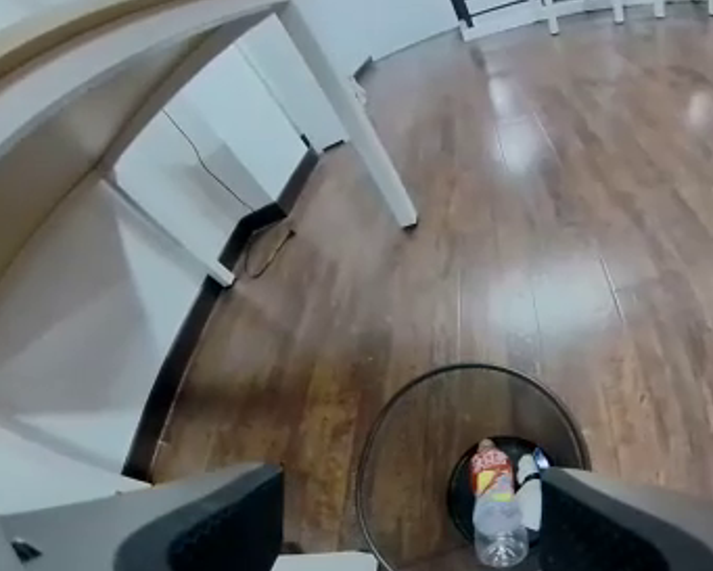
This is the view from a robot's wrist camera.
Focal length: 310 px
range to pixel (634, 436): 34.3 cm.
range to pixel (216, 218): 150.3 cm.
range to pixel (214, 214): 149.3 cm.
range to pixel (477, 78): 160.3 cm.
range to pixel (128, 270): 114.2 cm.
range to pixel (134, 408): 102.3 cm.
